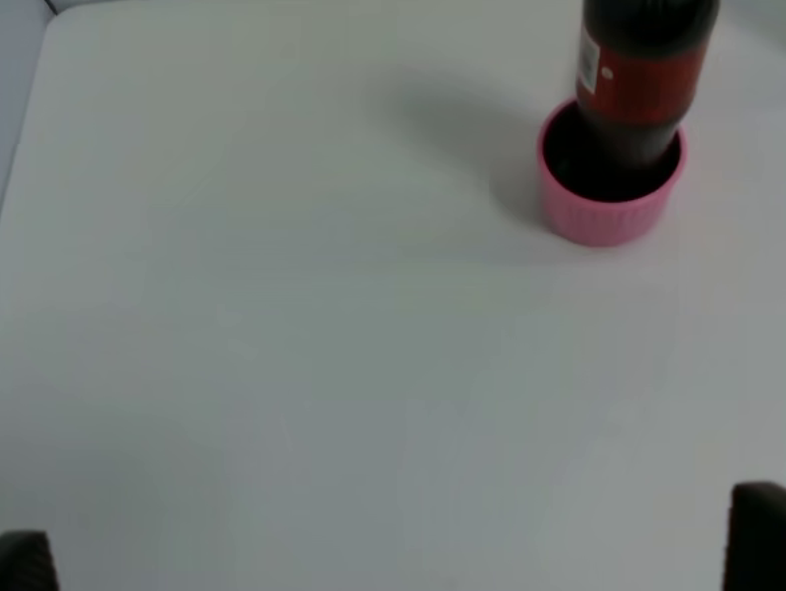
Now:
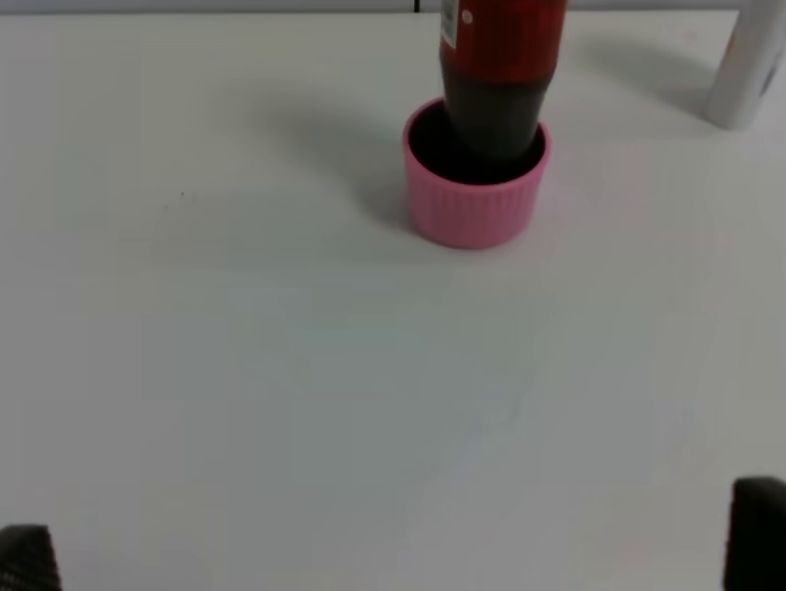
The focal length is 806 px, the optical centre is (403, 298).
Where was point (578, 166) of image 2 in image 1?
[714, 145]
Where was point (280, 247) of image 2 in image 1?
[421, 252]
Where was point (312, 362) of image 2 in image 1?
[458, 374]
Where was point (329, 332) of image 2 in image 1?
[471, 344]
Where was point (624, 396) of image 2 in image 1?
[746, 412]
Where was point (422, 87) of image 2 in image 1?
[552, 49]
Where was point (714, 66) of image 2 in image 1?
out of view
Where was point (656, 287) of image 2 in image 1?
[785, 291]
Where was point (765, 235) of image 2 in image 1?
out of view
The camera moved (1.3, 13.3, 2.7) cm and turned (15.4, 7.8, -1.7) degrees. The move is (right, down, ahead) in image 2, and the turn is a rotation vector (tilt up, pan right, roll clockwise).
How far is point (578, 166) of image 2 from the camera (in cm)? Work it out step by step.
Match in image 1: (714, 145)
Lens distortion: small
With the camera's turn undone = (714, 145) rotated by (-15.4, -7.8, 1.7) degrees = (591, 373)
Disparity in y = 373 − 166 = 207 px
Pixels from centre = 373 − 298 = 75 px
Depth = (focal length × move down − pixels from centre × move ahead) / disparity = (806 × 13.3 − 75 × 2.7) / 207 = (10719.8 − 202.5) / 207 = 10517.3 / 207 = 50.8 cm
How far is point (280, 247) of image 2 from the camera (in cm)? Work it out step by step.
Match in image 1: (421, 252)
Lens distortion: small
With the camera's turn undone = (421, 252) rotated by (-15.4, -7.8, 1.7) degrees = (308, 471)
Disparity in y = 471 − 247 = 224 px
Pixels from centre = 471 − 298 = 173 px
Depth = (focal length × move down − pixels from centre × move ahead) / disparity = (806 × 13.3 − 173 × 2.7) / 224 = (10719.8 − 467.1) / 224 = 10252.7 / 224 = 45.8 cm
